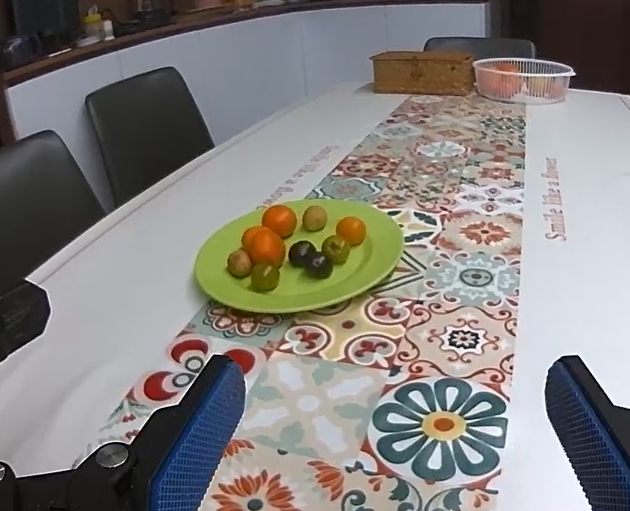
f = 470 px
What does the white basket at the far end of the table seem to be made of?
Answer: It seems to be made of plastic.
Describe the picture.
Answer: A gripper reaches over a long white table with a patterned tile-style strip, where a green plate holds small round fruits, with a woven box and a white basket farther back and dark chairs alongside.
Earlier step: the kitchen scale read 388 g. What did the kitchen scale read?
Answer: The kitchen scale read 388 g.
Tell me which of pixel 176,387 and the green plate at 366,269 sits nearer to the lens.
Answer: pixel 176,387
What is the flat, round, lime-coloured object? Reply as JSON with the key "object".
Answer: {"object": "plate"}
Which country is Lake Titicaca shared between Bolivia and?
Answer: Peru
